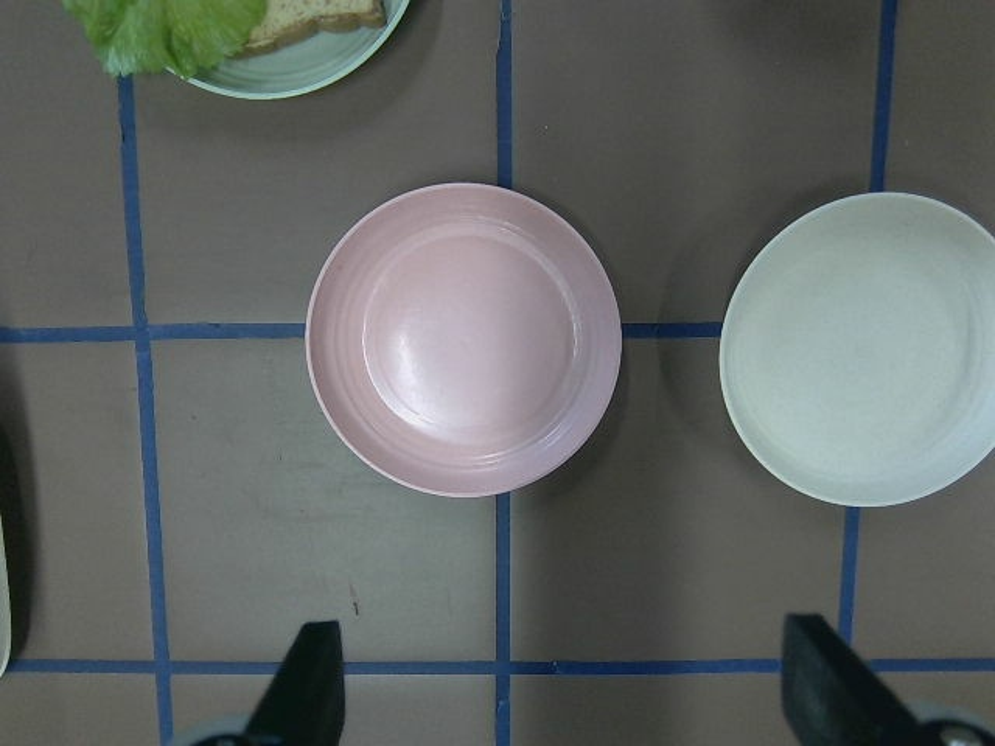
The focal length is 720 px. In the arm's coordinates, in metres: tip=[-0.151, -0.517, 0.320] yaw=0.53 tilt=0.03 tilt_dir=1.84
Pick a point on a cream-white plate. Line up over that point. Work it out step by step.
Cream-white plate: pixel (858, 342)
Spot straight below the gripper: (520, 418)
Offset right in the image ≈ 0.225 m
Offset up in the image ≈ 0.046 m
Image right, in the arm's axes = (cos(yaw), sin(yaw)) = (cos(0.53), sin(0.53)) = (0.863, 0.506)
Image up, in the arm's axes = (-sin(yaw), cos(yaw)) = (-0.506, 0.863)
Move = offset right × image right + offset up × image up = 0.225 × (0.863, 0.506) + 0.046 × (-0.506, 0.863) = (0.171, 0.154) m
New position = tip + move = (-0.151, -0.517) + (0.171, 0.154) = (0.020, -0.363) m
Distance to move = √(0.171² + 0.154²) = 0.230 m
Lined up before moving (within 0.02 m)? 0.230 ≥ 0.02, so no
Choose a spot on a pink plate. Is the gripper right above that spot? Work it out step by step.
Pink plate: pixel (464, 333)
Spot straight below the gripper: (520, 418)
Offset right in the image ≈ -0.036 m
Offset up in the image ≈ 0.058 m
Image right, in the arm's axes = (cos(yaw), sin(yaw)) = (cos(0.53), sin(0.53)) = (0.863, 0.506)
Image up, in the arm's axes = (-sin(yaw), cos(yaw)) = (-0.506, 0.863)
Move = offset right × image right + offset up × image up = -0.036 × (0.863, 0.506) + 0.058 × (-0.506, 0.863) = (-0.060, 0.032) m
New position = tip + move = (-0.151, -0.517) + (-0.060, 0.032) = (-0.211, -0.485) m
Distance to move = √((-0.060)² + 0.032²) = 0.068 m
Lined up (within 0.02 m)? 0.068 ≥ 0.02, so no
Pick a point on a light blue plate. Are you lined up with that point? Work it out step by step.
Light blue plate: pixel (319, 61)
Spot straight below the gripper: (520, 418)
Offset right in the image ≈ -0.122 m
Offset up in the image ≈ 0.231 m
Image right, in the arm's axes = (cos(yaw), sin(yaw)) = (cos(0.53), sin(0.53)) = (0.863, 0.506)
Image up, in the arm's axes = (-sin(yaw), cos(yaw)) = (-0.506, 0.863)
Move = offset right × image right + offset up × image up = -0.122 × (0.863, 0.506) + 0.231 × (-0.506, 0.863) = (-0.222, 0.138) m
New position = tip + move = (-0.151, -0.517) + (-0.222, 0.138) = (-0.373, -0.379) m
Distance to move = √((-0.222)² + 0.138²) = 0.261 m
Lined up (within 0.02 m)? 0.261 ≥ 0.02, so no
